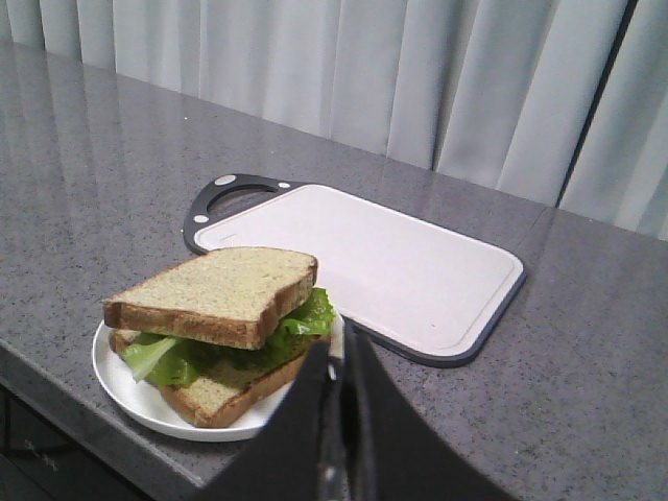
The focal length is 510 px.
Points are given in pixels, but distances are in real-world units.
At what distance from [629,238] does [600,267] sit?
0.409ft

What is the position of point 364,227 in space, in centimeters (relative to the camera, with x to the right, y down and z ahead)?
(4.0, -1.4, 60.5)

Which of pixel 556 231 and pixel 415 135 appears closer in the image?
pixel 556 231

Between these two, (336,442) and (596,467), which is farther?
(596,467)

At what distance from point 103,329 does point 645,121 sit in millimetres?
667

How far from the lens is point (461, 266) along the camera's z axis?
54.8 cm

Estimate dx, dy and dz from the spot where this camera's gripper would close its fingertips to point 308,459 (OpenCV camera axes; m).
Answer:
(-0.006, -0.002, -0.047)

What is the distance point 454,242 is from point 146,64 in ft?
2.63

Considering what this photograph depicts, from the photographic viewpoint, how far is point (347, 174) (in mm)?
769

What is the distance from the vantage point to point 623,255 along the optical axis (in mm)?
639

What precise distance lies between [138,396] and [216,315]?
85 millimetres

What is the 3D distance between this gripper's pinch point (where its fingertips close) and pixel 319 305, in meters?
0.28

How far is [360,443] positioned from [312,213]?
0.55 m

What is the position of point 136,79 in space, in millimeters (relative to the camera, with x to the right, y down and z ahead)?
(-419, -341, 1114)

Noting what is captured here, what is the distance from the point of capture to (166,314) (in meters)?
0.32

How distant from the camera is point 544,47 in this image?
0.68 metres

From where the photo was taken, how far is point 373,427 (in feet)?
0.26

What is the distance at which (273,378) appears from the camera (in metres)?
0.35

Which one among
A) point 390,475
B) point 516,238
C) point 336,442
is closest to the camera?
point 390,475

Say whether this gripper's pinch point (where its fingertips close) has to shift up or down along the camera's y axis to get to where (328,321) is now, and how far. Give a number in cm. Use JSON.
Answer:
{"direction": "down", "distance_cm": 3.0}

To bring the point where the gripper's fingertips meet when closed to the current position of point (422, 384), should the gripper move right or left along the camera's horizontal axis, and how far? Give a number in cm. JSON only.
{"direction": "right", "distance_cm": 6.6}

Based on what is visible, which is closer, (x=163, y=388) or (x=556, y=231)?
(x=163, y=388)

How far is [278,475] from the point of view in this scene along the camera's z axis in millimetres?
66

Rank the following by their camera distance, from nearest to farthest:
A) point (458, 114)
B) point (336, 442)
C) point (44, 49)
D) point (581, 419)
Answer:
point (336, 442) < point (581, 419) < point (458, 114) < point (44, 49)

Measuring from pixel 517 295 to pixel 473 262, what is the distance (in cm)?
6.0

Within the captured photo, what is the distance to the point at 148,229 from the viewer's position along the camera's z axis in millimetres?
553

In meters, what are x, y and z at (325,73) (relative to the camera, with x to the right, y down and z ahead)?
(-0.010, -0.278, 0.870)
